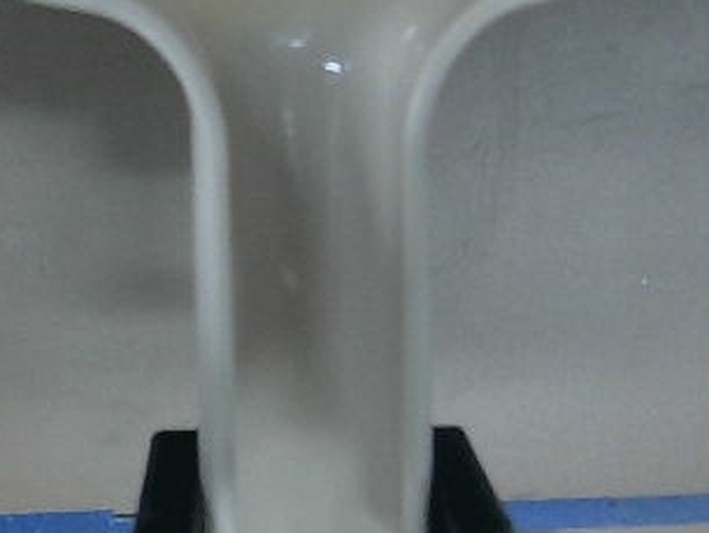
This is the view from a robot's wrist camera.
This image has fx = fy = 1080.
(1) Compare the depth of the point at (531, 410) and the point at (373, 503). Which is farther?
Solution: the point at (531, 410)
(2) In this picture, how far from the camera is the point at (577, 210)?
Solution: 251 mm
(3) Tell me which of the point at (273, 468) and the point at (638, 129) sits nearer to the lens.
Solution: the point at (273, 468)
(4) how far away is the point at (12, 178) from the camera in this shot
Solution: 225 mm
